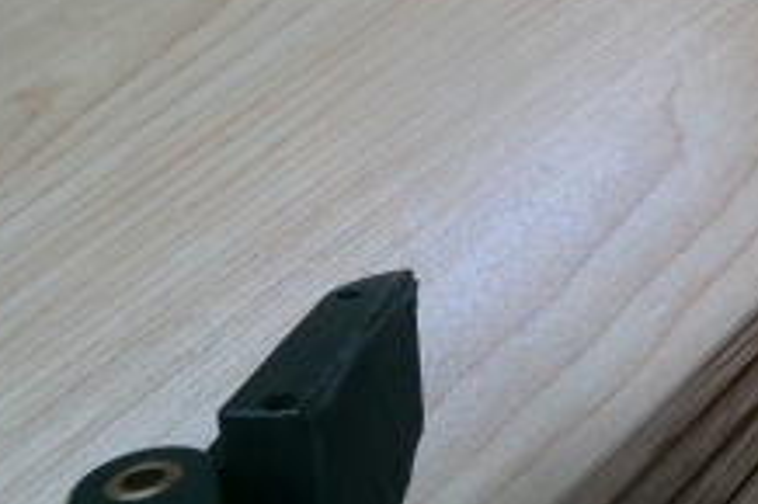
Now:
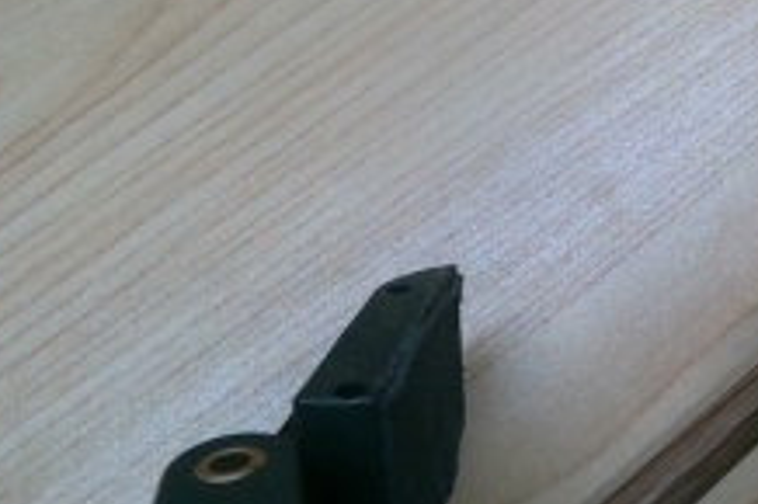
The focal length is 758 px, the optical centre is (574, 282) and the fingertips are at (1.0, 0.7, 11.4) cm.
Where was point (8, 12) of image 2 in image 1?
out of view
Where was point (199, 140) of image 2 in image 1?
[72, 218]
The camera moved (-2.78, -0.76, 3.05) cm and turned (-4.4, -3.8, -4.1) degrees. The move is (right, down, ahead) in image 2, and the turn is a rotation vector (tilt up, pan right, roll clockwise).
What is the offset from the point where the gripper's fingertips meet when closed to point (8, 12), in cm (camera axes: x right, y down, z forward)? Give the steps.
Same point in image 1: out of view, so can't triangulate
Depth ≈ 13.2 cm
Right of the camera ≈ -10.0 cm
Down from the camera ≈ -4.8 cm
Offset = (right, down, depth) - fingertips = (-10.0, -4.8, 13.2) - (1.0, 0.7, 11.4) = (-11.0, -5.5, 1.8) cm
Is that point where the fingertips would close? no
